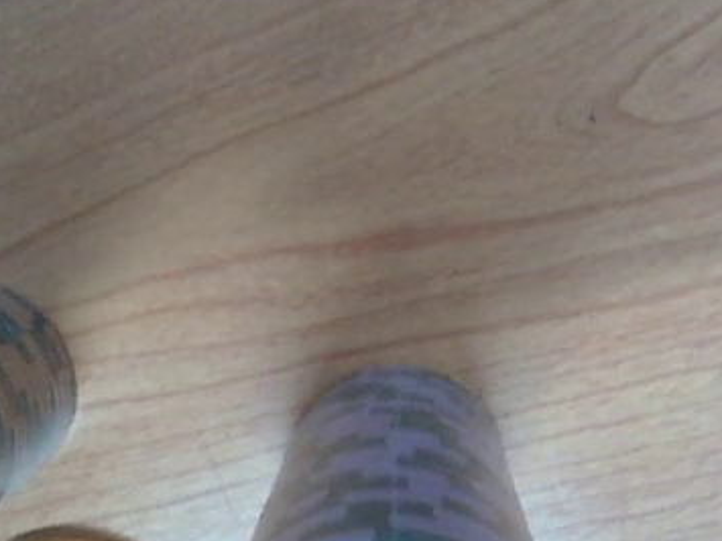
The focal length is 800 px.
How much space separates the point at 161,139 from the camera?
0.141 metres

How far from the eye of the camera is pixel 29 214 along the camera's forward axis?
0.471 feet

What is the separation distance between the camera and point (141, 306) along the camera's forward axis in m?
0.145

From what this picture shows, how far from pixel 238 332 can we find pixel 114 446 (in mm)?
33

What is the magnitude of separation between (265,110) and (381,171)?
23mm

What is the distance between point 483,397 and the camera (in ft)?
0.475

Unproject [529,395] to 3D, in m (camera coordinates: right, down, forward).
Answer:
(0.031, 0.023, 0.144)

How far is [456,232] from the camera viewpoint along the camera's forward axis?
141 millimetres

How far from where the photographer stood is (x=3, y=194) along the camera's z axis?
143mm

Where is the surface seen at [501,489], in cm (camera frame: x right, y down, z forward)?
(1.9, 2.9, 10.4)

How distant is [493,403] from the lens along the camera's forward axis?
0.145m

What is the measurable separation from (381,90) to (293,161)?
1.9 cm

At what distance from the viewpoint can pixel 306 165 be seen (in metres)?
0.140

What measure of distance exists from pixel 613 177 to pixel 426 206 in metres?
0.032

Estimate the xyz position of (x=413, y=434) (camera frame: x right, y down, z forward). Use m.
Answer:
(0.007, 0.023, 0.109)

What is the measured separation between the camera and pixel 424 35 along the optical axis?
13.7 centimetres

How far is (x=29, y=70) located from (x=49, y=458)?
69 millimetres

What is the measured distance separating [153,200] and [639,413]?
0.314 feet
